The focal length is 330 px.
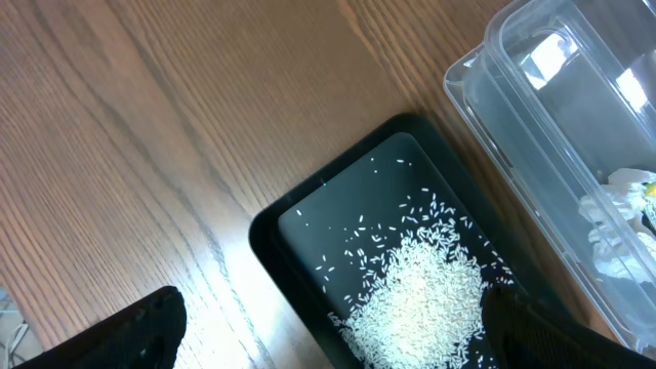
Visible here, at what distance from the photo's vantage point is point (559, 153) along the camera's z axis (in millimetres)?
272

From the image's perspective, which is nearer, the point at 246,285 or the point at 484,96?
the point at 484,96

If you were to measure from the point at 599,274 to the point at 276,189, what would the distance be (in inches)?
12.15

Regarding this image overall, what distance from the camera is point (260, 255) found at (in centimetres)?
32.0

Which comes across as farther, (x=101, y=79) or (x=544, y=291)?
(x=101, y=79)

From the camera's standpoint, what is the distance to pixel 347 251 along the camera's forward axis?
0.32 meters

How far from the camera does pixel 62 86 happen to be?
34.6 centimetres

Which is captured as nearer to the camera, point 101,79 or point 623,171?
point 623,171

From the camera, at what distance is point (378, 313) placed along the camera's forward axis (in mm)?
318

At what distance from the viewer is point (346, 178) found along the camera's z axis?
0.32 meters

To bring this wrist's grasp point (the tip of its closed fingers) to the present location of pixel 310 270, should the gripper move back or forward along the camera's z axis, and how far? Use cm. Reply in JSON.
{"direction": "forward", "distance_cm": 22.8}

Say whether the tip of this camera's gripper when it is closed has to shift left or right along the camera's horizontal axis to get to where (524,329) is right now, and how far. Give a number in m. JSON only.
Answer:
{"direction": "right", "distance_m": 0.045}

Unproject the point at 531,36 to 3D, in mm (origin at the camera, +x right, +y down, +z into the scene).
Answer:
(190, -140, 310)

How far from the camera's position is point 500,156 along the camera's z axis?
31.3cm

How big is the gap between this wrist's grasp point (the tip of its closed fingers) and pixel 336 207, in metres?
0.23

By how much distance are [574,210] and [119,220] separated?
441mm

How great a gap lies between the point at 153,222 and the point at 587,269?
0.42 metres

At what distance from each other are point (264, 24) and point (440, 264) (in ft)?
0.96

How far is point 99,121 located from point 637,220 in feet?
1.66

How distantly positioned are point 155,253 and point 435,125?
1.008 feet

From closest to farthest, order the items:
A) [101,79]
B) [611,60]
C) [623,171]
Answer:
[623,171] < [611,60] < [101,79]

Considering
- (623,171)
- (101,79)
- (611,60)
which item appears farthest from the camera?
(101,79)

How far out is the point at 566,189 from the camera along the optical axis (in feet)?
0.98

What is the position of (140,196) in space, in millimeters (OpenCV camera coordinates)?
(-194, 12, 338)

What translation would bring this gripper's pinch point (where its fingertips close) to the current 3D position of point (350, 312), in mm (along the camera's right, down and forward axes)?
(20, 89, 225)

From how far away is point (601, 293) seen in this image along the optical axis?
0.30m

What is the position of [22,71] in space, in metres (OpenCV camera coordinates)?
(-0.326, -0.120, 0.349)
